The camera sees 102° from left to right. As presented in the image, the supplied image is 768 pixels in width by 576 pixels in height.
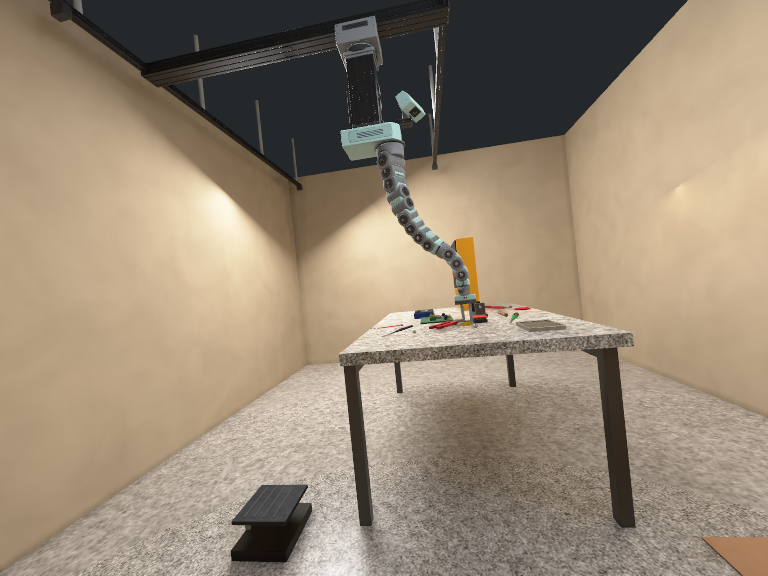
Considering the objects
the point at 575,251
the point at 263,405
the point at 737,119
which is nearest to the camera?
the point at 737,119

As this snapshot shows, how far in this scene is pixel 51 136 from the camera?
155.9 centimetres

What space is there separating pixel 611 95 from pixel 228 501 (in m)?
4.218

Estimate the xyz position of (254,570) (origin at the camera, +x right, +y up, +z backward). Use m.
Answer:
(-0.465, -1.013, -1.124)

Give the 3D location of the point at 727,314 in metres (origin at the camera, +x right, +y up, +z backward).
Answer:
(2.154, -0.166, -1.966)

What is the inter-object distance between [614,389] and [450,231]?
3.115 m

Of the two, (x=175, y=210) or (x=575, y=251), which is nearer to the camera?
(x=175, y=210)

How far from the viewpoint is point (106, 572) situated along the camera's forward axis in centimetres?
118.2

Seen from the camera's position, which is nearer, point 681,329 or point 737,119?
point 737,119

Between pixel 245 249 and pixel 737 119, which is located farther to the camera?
pixel 245 249

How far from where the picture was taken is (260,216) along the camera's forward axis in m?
3.503

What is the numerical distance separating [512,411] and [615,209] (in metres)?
2.217

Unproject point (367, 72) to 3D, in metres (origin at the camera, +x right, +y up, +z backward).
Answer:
(-0.090, 1.171, -1.704)

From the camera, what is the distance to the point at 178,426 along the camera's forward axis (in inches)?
83.93

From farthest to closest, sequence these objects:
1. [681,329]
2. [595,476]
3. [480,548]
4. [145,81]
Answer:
[681,329], [145,81], [595,476], [480,548]

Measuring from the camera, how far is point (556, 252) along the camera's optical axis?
387.9 centimetres

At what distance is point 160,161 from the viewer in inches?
86.94

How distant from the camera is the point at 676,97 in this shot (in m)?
2.177

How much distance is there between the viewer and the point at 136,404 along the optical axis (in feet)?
6.080

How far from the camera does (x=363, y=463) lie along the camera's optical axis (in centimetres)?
127.7

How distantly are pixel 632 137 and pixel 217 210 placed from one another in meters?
3.628

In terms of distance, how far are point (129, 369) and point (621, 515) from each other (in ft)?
8.134

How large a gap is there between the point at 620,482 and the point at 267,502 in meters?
1.358
